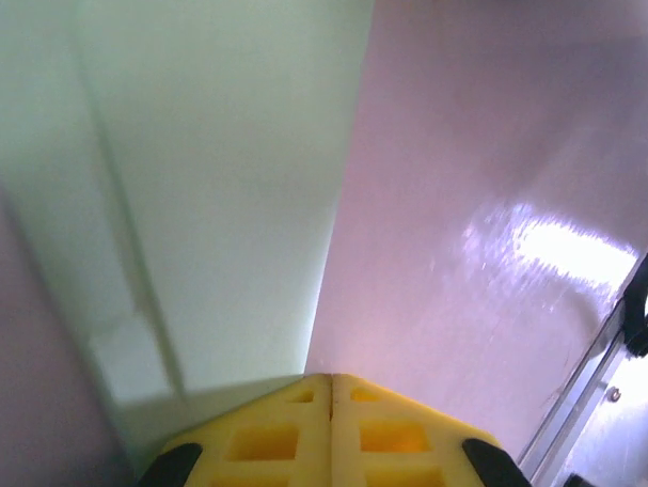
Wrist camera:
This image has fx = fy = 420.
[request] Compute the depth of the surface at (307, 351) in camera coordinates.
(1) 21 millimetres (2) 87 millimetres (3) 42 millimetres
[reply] 2
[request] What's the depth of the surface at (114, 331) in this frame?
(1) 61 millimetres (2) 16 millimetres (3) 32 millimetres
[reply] 1
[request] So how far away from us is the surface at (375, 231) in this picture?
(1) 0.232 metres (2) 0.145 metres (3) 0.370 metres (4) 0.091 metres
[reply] 4
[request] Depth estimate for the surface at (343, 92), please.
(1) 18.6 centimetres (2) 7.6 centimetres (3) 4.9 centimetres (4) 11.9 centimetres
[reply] 2
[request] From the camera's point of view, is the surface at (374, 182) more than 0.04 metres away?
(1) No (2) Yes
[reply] 2
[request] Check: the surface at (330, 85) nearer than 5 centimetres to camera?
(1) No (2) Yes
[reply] 1
